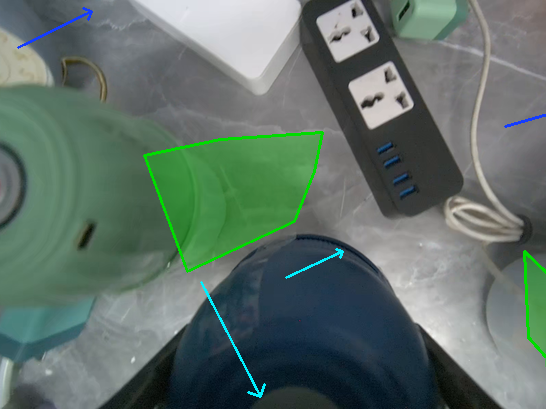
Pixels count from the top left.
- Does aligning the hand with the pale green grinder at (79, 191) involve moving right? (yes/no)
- no
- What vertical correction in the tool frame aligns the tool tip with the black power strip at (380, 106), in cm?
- Approximately 7.5cm up.
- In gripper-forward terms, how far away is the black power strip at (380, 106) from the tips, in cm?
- Approximately 10.3cm.
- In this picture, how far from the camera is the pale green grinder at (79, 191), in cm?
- 7.7cm or so.
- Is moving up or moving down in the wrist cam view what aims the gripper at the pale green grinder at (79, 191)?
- Camera frame says up.
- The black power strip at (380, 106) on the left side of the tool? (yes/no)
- no
